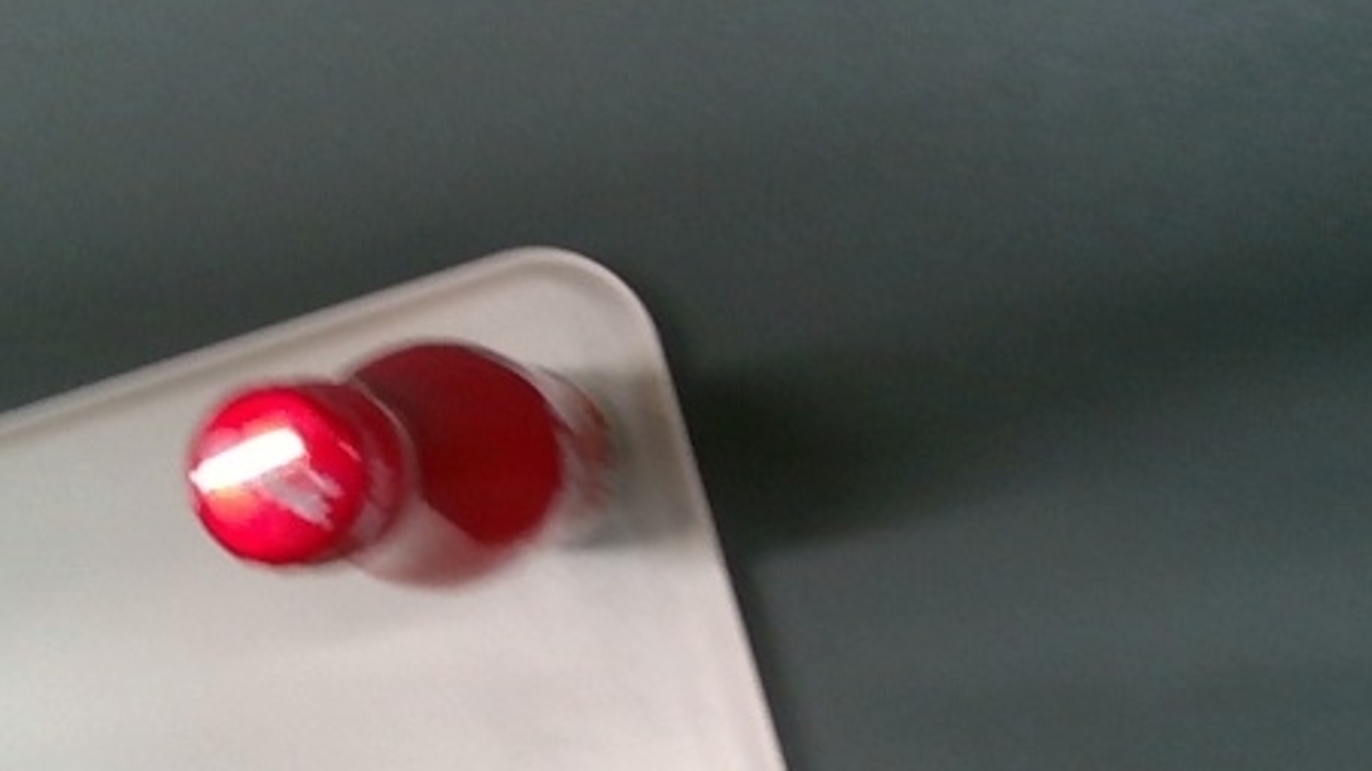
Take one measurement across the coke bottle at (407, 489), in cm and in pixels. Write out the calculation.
Physical span ≈ 4.5 cm
Edges: (373, 359), (431, 582)
Span in pixels = √((431 − 373)² + (582 − 359)²) = 230 px
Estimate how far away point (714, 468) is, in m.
0.338
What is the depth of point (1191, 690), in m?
0.330
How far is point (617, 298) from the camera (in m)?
0.334
